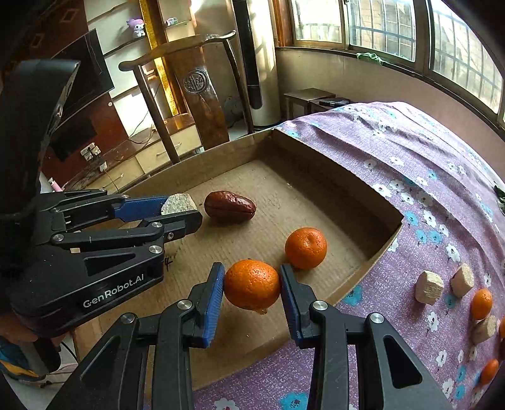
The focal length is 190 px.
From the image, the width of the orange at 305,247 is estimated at 3.4 cm.
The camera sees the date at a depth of 17.8 cm.
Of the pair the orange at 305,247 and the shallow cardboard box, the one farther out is the shallow cardboard box.
